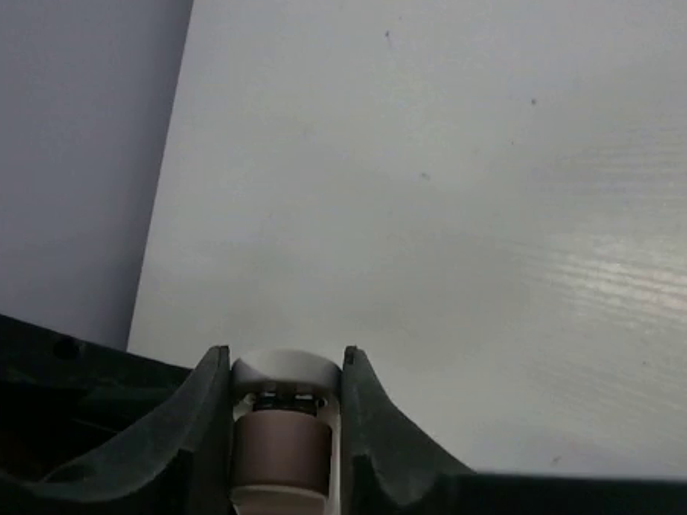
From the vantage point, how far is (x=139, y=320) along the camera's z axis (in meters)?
0.68

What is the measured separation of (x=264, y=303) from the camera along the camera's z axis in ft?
1.58

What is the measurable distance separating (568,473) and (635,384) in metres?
0.05

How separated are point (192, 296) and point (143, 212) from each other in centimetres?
21.6

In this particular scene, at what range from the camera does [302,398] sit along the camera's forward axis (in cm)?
12.9

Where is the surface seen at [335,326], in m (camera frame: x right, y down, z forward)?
(-0.006, 0.047, 0.407)

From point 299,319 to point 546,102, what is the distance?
0.23 meters

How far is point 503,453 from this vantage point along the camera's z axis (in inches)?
11.54

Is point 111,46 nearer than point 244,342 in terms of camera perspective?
No

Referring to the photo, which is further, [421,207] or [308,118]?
[308,118]

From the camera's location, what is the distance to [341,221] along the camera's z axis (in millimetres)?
421

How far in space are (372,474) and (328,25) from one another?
17.77 inches

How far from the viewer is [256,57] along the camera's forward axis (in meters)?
0.56

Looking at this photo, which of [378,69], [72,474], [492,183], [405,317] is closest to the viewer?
[72,474]

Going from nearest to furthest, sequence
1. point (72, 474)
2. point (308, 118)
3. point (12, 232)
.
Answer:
point (72, 474) → point (308, 118) → point (12, 232)

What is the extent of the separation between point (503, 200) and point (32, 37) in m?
0.58

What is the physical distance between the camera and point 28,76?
0.65 m

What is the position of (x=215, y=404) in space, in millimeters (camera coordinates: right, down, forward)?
(-22, 26, 103)

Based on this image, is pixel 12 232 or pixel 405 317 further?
pixel 12 232

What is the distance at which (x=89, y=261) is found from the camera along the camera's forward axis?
28.04 inches

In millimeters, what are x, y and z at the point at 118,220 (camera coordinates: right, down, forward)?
(-279, -46, 728)

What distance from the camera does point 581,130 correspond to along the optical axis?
293mm

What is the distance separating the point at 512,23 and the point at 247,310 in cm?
29.4
